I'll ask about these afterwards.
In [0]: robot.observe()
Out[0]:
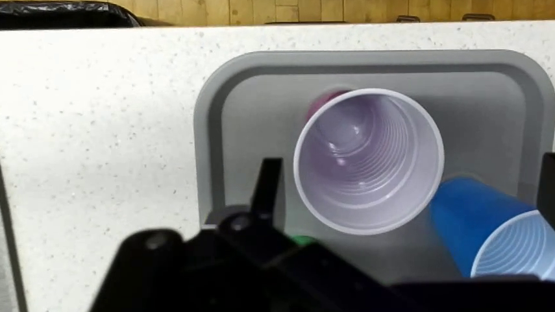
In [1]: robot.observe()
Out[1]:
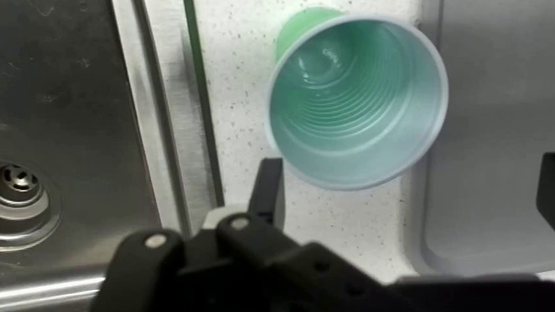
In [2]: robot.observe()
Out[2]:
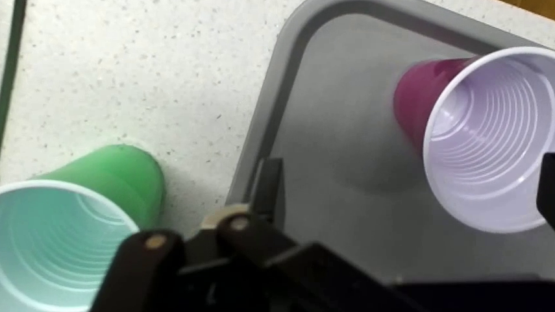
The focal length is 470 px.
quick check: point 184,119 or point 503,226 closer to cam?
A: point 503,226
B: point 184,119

A

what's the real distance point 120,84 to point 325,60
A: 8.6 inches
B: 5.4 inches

B

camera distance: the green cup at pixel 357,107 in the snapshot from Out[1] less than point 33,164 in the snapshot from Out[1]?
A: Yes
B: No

A

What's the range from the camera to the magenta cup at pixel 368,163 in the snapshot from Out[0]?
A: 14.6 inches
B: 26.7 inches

A

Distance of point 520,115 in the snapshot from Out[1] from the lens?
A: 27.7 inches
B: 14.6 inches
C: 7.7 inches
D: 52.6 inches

B

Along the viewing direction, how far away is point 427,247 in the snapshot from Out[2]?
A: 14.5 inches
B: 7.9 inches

A

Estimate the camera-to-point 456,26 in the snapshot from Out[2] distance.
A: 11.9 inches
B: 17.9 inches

A

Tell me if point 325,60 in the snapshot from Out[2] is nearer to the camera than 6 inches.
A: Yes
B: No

B

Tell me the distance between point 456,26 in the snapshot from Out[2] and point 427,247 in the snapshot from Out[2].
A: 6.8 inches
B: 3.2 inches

A

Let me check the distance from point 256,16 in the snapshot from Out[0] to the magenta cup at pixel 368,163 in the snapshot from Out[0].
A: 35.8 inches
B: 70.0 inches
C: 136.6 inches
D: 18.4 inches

A

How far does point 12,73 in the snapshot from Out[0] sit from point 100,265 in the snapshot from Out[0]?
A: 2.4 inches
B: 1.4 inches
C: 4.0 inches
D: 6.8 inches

D

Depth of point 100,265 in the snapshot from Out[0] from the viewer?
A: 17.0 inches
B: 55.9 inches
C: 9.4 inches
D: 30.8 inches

A

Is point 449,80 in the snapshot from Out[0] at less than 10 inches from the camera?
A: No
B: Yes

A

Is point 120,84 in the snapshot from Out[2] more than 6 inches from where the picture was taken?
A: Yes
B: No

A

